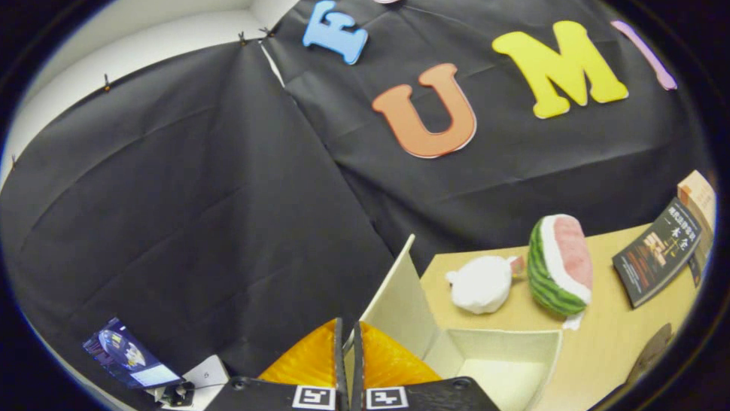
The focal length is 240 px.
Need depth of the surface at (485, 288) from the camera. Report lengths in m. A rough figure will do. 0.45m.
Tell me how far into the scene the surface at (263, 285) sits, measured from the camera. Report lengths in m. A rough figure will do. 0.81m.
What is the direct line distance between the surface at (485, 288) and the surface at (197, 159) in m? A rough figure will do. 1.01m.
